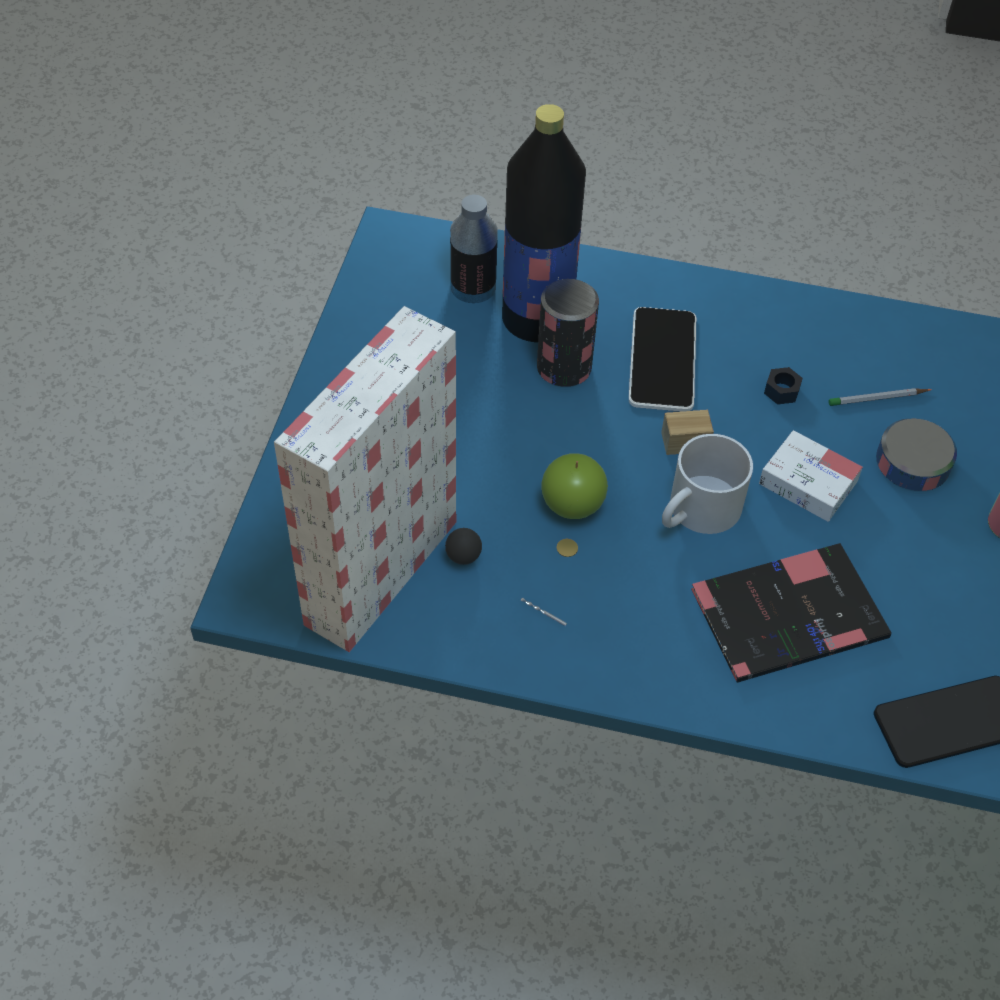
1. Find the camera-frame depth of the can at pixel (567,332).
roughly 5.4 feet
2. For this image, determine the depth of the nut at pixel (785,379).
roughly 5.7 feet
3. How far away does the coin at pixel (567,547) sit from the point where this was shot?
roughly 5.2 feet
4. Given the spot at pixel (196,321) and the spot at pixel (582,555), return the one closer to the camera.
the spot at pixel (582,555)
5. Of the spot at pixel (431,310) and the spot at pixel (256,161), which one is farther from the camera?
the spot at pixel (256,161)
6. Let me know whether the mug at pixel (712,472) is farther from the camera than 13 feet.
nope
